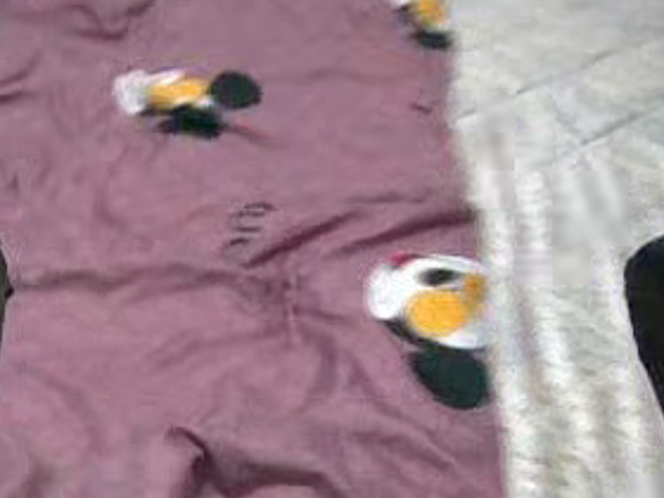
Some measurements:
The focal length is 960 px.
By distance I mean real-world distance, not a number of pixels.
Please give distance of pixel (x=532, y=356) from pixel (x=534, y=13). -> 54.5 centimetres
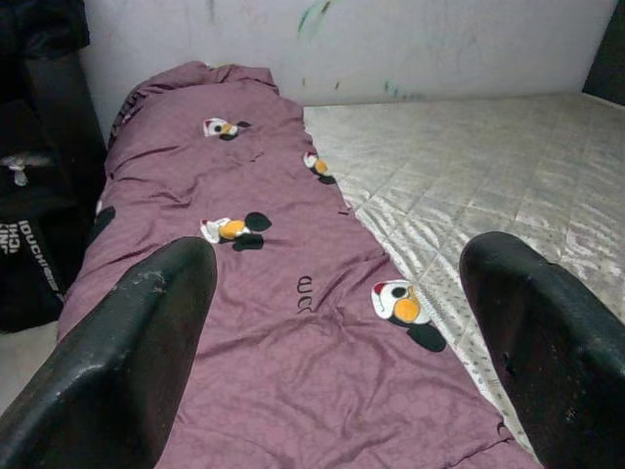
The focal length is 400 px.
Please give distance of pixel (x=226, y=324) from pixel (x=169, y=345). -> 48.4 centimetres
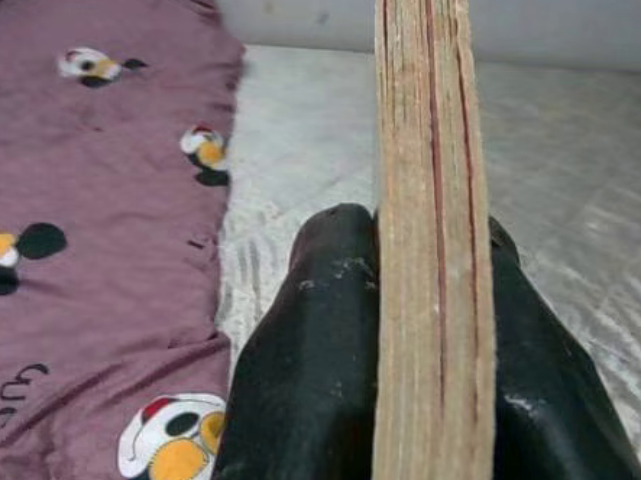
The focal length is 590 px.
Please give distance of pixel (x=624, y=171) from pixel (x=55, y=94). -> 93.0 centimetres
